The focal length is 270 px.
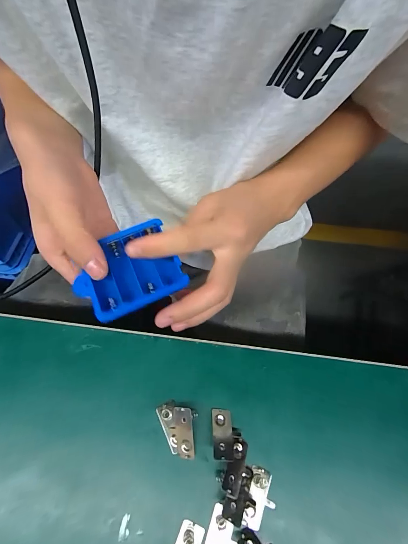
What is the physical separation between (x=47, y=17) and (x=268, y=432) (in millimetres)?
318

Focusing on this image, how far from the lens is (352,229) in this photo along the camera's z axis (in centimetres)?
101.0

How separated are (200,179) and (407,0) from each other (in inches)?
8.02

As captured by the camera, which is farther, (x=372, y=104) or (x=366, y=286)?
(x=366, y=286)

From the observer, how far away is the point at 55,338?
0.196 m

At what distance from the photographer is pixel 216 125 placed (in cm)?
25.3

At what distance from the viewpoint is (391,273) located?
2.786ft

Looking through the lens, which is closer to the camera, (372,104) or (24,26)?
(24,26)

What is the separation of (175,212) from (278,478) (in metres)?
0.284

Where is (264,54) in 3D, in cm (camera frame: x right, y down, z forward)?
(4.2, -15.0, 18.7)

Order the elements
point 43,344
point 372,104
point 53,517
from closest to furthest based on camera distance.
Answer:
point 53,517, point 43,344, point 372,104

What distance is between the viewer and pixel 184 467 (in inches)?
6.54

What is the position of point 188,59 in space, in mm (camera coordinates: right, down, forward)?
(-11, -153, 195)

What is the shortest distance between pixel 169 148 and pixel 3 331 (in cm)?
22.3

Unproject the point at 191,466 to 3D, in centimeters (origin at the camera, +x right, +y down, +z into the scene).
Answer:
(-0.7, 12.1, 16.6)

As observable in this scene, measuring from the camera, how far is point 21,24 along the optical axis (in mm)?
203

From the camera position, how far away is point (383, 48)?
0.558ft

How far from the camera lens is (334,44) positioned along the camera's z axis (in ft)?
0.525

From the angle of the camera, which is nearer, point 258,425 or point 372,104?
point 258,425

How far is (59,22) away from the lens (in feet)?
0.618

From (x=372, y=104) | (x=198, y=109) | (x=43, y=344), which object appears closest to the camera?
(x=43, y=344)

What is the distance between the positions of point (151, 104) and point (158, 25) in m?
0.068
